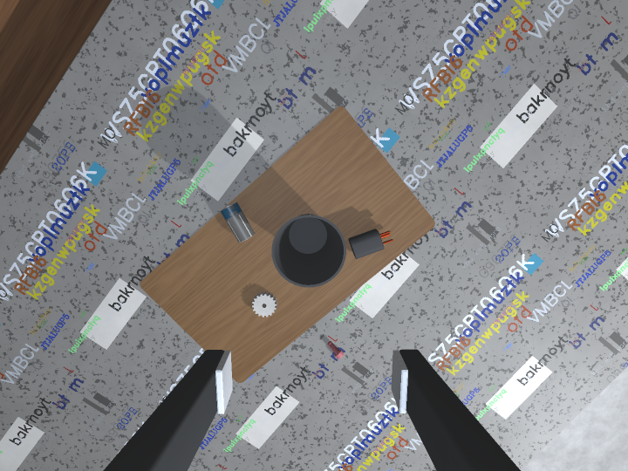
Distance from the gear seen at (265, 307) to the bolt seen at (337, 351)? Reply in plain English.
About 12.8 centimeters apart.

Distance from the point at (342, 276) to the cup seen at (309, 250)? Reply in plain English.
About 6.3 centimeters apart.

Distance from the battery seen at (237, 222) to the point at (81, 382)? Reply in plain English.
About 35.6 centimeters apart.

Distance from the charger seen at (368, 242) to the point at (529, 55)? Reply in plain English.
About 32.7 centimeters apart.

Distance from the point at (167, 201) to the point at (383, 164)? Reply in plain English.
About 30.4 centimeters apart.

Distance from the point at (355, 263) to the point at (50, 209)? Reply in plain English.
About 43.3 centimeters apart.

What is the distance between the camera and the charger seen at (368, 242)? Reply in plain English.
Roughly 48.8 centimeters.

